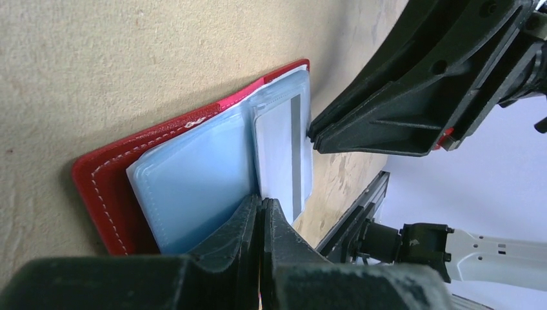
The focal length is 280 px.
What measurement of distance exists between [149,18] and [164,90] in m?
0.024

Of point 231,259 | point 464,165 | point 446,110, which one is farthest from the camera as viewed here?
point 464,165

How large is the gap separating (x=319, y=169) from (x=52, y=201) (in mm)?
220

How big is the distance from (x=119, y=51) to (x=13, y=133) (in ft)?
0.117

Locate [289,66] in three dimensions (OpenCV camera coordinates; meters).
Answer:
(0.007, -0.057, 0.172)

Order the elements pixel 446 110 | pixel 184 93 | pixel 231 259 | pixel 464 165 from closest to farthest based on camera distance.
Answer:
1. pixel 231 259
2. pixel 184 93
3. pixel 446 110
4. pixel 464 165

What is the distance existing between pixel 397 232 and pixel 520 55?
1.257ft

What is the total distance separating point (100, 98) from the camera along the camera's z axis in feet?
0.275

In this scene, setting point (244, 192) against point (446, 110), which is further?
point (446, 110)

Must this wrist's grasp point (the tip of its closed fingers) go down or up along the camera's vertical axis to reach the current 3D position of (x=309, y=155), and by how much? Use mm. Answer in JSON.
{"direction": "up", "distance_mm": 25}

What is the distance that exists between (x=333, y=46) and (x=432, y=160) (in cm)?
57.8

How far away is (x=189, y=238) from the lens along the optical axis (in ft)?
0.363

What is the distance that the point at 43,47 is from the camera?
70mm

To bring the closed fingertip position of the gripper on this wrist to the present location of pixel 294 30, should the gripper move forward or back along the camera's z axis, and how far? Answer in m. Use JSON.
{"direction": "forward", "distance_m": 0.026}

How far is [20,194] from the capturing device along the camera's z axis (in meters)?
0.072

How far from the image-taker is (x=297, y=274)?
3.2 centimetres

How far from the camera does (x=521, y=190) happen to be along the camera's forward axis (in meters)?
0.605

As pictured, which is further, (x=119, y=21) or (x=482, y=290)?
(x=482, y=290)

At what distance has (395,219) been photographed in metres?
0.769

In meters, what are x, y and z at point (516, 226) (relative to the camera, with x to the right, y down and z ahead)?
(0.541, 0.156, 0.622)

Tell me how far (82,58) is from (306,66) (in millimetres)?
139

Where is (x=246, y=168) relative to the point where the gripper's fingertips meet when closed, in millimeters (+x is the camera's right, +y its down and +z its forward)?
(-8, -19, -11)

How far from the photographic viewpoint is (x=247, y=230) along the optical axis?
0.312ft

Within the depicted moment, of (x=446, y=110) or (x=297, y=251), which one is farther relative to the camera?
(x=446, y=110)

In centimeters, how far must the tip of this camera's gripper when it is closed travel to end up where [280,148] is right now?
3.2

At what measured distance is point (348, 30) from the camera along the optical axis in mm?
259

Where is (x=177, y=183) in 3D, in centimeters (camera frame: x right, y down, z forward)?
(-3.7, 1.0, 10.2)
